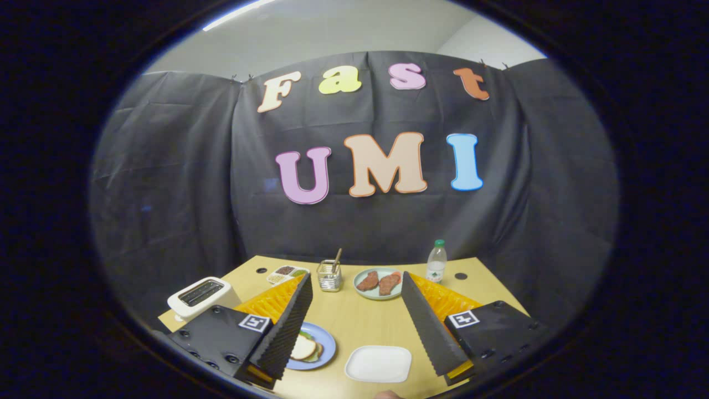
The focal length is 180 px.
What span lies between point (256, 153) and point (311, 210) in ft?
1.599

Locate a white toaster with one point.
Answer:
(199, 296)

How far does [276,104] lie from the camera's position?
2.546ft

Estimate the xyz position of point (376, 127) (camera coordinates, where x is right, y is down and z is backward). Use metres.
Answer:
(0.077, -0.389, -0.713)

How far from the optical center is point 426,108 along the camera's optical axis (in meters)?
0.651

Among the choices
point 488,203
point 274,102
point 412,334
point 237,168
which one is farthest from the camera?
point 237,168

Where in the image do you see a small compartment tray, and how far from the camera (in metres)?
(287, 273), 0.683 metres

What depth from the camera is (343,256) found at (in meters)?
0.882

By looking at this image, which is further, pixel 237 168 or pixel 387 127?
pixel 237 168

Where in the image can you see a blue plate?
[328,342]

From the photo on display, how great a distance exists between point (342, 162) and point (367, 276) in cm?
55.5

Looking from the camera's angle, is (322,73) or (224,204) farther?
(224,204)

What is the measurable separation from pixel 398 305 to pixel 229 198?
3.540 ft

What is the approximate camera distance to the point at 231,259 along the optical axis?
860mm

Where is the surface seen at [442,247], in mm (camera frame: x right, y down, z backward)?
(258, 145, -510)

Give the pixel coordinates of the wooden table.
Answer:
(360,322)

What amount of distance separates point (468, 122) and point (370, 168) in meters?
0.527

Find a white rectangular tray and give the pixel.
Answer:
[378,363]

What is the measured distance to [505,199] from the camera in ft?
2.076

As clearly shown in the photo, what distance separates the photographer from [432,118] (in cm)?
65.7

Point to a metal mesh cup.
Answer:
[330, 275]

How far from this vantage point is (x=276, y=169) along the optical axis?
2.759 ft

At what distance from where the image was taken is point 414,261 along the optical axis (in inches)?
32.02
